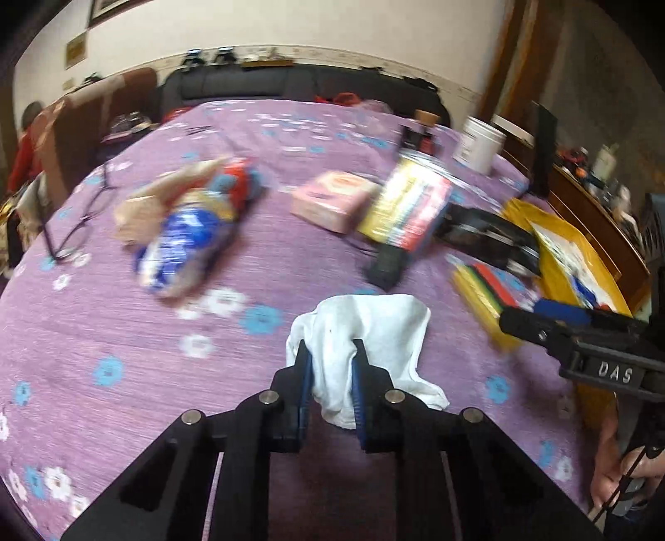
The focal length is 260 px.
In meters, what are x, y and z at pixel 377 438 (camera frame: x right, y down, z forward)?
(0.013, 0.045, 0.063)

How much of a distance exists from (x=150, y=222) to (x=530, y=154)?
1.443 meters

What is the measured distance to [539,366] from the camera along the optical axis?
0.509 ft

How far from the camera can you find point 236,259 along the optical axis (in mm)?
180

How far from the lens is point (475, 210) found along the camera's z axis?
0.232 meters

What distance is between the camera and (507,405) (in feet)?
0.432

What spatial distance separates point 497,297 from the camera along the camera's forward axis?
0.576ft

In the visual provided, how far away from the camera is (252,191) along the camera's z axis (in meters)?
0.218

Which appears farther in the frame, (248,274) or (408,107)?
(408,107)

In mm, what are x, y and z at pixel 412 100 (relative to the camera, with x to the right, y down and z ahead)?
(498, -1109, 1243)

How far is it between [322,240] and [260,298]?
0.076 metres

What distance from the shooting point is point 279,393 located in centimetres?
8.0

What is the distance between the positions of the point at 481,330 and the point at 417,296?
0.200 ft

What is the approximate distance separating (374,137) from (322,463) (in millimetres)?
495

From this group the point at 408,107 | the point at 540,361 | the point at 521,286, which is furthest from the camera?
the point at 408,107

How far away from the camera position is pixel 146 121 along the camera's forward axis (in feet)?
3.249

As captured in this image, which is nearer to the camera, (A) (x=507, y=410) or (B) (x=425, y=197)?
(A) (x=507, y=410)

